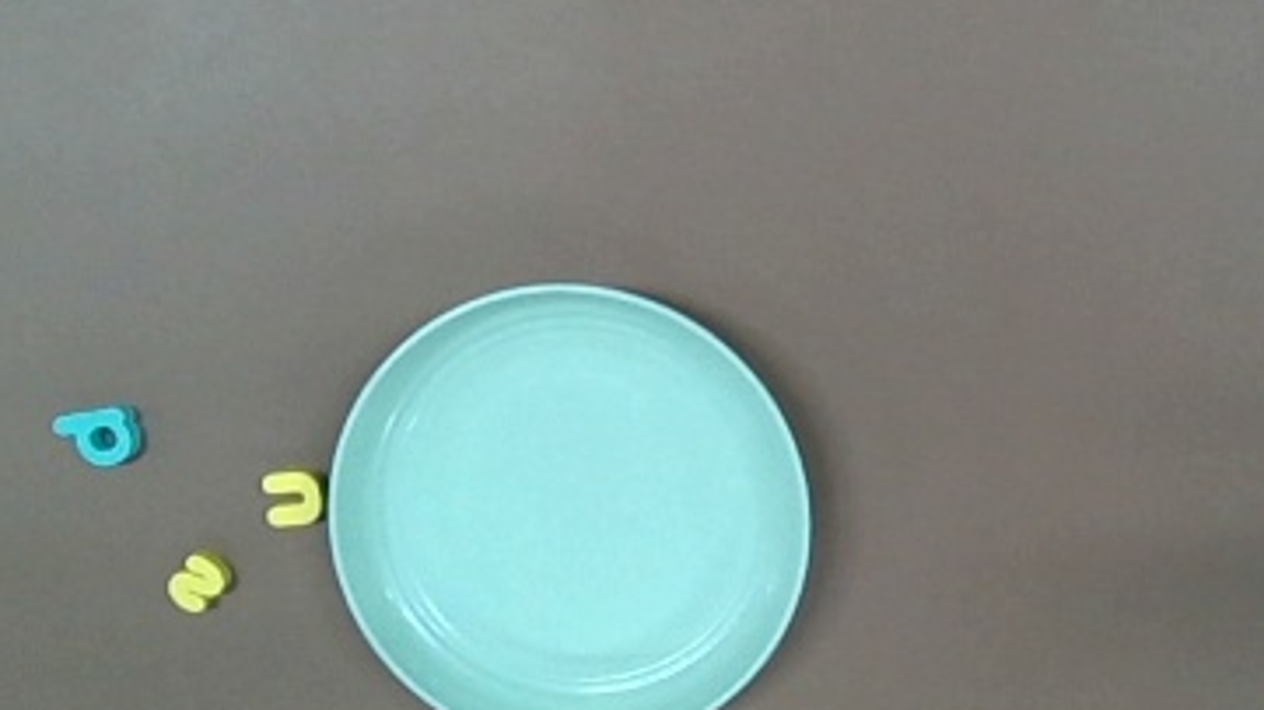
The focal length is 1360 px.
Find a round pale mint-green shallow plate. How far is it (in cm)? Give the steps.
Pixel: (572, 491)
Opposite edges: (330, 517), (810, 517)
Apparent size = 810 - 330 = 480 px
True size ~ 19.8 cm
Distance = focal length * true size / apparent size = 1360 * 19.8 / 480 = 56.1 cm
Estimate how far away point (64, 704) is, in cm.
59.9
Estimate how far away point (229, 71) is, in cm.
55.4
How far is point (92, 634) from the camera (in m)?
0.593
